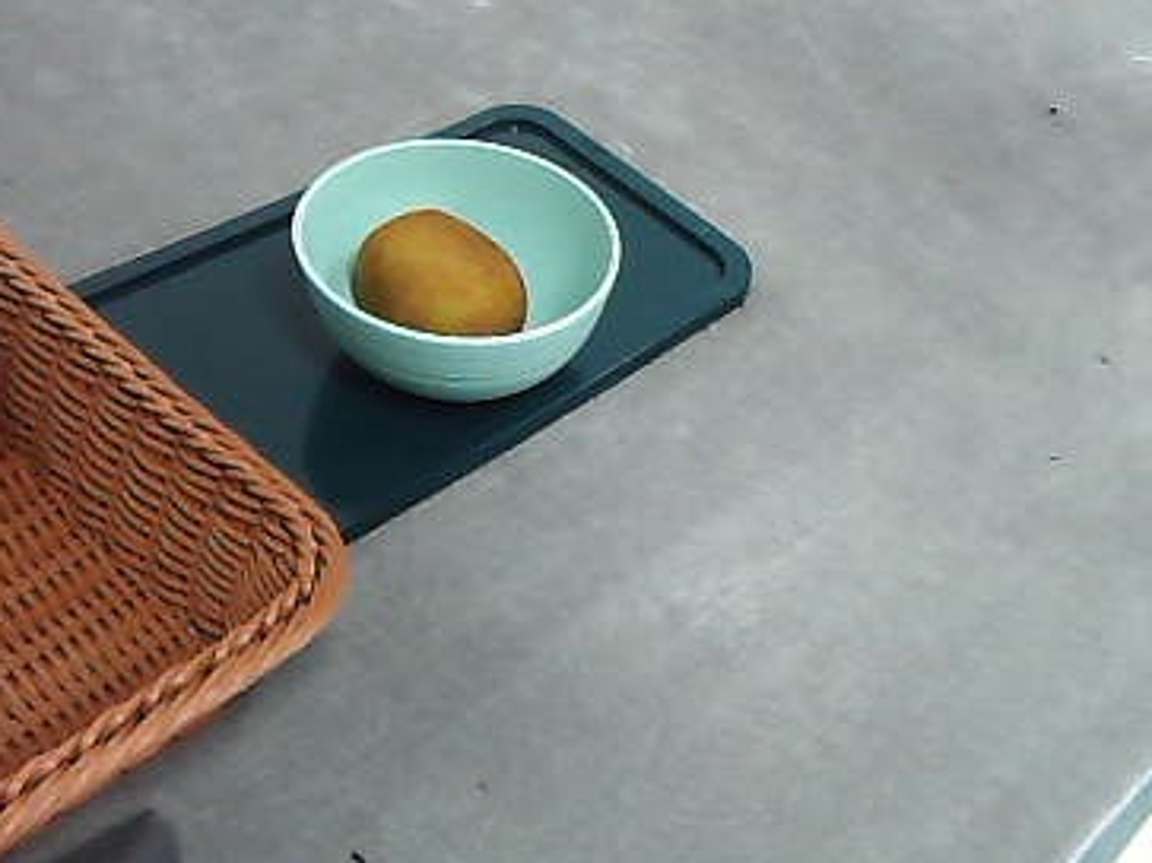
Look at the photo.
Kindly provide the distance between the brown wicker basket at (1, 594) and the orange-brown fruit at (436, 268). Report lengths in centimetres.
roughly 18.6 centimetres

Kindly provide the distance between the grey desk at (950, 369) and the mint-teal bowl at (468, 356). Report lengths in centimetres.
roughly 21.6 centimetres

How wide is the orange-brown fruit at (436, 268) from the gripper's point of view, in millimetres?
roughly 64 millimetres

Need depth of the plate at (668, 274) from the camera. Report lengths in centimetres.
roughly 62.8 centimetres

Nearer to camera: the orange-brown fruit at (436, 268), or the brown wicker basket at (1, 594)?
the brown wicker basket

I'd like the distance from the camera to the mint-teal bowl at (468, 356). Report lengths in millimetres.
roughly 520 millimetres

